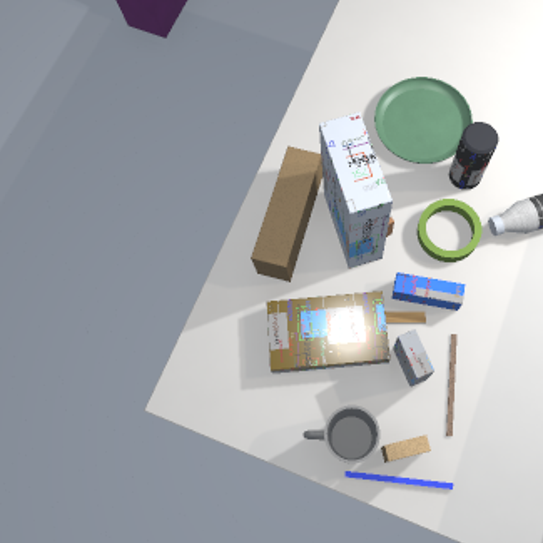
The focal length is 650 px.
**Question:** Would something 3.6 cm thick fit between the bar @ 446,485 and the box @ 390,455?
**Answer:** Nope.

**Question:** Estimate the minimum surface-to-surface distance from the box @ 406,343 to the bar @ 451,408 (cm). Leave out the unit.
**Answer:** 3.3

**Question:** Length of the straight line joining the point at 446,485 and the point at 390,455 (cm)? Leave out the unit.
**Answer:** 12.1

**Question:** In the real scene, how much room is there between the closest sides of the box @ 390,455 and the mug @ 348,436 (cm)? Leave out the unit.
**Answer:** 0.8

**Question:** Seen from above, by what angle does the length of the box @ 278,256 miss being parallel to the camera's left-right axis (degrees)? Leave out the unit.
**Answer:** 73

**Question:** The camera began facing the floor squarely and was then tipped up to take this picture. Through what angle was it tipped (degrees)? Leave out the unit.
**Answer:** 18

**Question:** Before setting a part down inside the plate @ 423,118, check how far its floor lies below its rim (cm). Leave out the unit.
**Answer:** 1.4

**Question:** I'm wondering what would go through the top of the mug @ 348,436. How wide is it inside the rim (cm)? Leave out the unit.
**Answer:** 6.5

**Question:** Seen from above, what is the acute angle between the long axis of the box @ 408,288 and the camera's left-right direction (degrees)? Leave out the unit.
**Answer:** 13

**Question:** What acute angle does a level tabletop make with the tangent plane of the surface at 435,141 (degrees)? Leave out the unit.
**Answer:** 0

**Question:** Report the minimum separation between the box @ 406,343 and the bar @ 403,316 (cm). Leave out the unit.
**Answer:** 2.9

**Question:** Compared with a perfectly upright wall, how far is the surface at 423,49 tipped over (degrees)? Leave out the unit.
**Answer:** 90

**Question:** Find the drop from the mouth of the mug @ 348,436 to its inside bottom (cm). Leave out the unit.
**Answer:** 9.3

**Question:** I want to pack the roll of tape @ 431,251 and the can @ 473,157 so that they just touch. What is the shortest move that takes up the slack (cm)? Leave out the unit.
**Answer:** 2.9

